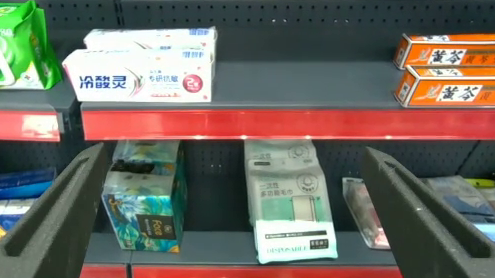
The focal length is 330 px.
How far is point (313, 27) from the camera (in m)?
0.645
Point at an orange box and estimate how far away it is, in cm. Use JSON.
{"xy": [479, 86], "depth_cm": 41.6}
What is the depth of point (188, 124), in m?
0.449
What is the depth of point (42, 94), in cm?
46.6
